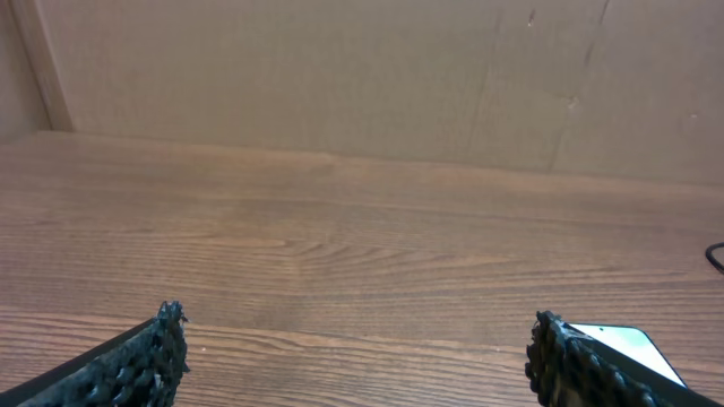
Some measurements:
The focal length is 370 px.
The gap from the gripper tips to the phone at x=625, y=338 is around 31.5 cm.
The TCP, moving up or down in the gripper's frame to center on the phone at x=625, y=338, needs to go 16.4 cm down.
